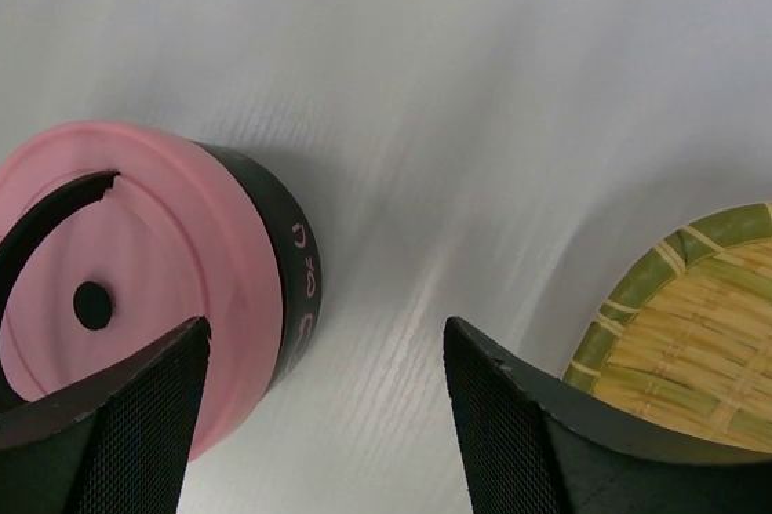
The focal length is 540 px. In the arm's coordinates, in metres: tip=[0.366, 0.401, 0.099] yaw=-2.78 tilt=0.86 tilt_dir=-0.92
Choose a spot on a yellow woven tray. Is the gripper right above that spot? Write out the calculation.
Yellow woven tray: pixel (677, 350)
Going straight down, the gripper lands at: (384, 290)
Offset right in the picture ≈ 0.104 m
Offset up in the picture ≈ -0.014 m
Picture right, in the arm's axes = (cos(yaw), sin(yaw)) = (cos(-2.78), sin(-2.78)) = (-0.935, -0.354)
Picture up, in the arm's axes = (-sin(yaw), cos(yaw)) = (0.354, -0.935)
Move = offset right × picture right + offset up × picture up = 0.104 × (-0.935, -0.354) + (-0.014) × (0.354, -0.935) = (-0.102, -0.024) m
Target = tip + move = (0.366, 0.401) + (-0.102, -0.024) = (0.264, 0.377) m
Length of the move = √((-0.102)² + (-0.024)²) = 0.105 m
Lined up (within 0.02 m)? 0.105 ≥ 0.02, so no
